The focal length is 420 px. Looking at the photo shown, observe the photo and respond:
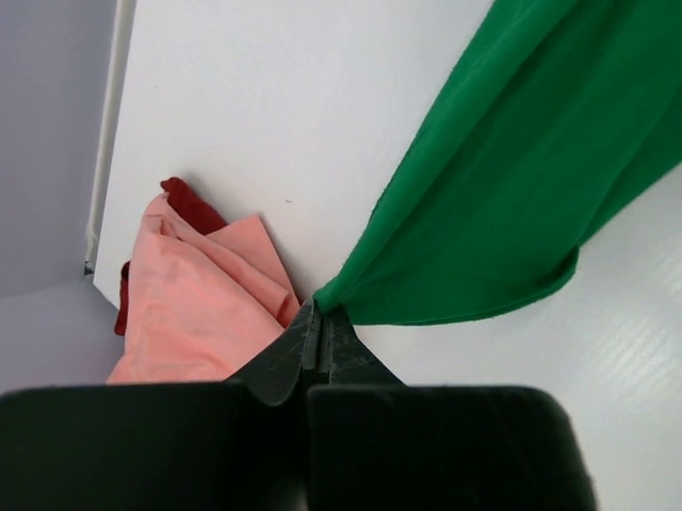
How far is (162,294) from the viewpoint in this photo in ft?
1.237

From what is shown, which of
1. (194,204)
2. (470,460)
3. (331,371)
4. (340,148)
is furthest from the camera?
(194,204)

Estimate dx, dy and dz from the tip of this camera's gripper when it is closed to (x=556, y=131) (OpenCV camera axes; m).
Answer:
(0.114, -0.082, 0.060)

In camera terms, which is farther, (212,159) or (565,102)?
(212,159)

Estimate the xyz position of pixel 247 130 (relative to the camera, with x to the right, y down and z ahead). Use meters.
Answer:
(-0.085, -0.116, 0.369)

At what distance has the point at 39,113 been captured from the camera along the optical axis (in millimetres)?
434

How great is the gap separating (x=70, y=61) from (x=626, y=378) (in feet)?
1.855

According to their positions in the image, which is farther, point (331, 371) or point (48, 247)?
point (48, 247)

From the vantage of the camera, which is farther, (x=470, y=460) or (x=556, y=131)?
(x=556, y=131)

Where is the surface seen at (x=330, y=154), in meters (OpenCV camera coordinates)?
(-0.010, -0.085, 0.332)

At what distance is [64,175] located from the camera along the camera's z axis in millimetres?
494

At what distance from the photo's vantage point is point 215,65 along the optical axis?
371mm

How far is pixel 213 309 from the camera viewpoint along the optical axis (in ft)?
1.136

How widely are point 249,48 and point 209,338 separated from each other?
256 millimetres

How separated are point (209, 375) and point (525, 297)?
29.3cm

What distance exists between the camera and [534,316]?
0.280 metres

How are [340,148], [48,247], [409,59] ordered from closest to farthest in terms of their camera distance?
[409,59] → [340,148] → [48,247]

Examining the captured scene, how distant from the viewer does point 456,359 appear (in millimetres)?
317

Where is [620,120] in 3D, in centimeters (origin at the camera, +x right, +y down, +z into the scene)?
(14.0, -7.1, 20.9)

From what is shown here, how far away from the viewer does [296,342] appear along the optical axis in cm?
10.0

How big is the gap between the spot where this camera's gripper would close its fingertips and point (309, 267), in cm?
22.1

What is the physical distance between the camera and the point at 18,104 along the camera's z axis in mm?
413

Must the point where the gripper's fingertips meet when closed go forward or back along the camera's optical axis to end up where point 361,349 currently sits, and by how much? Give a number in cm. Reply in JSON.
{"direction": "back", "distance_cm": 5.4}

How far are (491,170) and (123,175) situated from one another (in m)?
0.425

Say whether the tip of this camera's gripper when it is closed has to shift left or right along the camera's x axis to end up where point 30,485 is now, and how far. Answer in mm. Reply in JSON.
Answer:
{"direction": "left", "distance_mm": 17}

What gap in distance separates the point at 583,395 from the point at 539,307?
0.216 ft
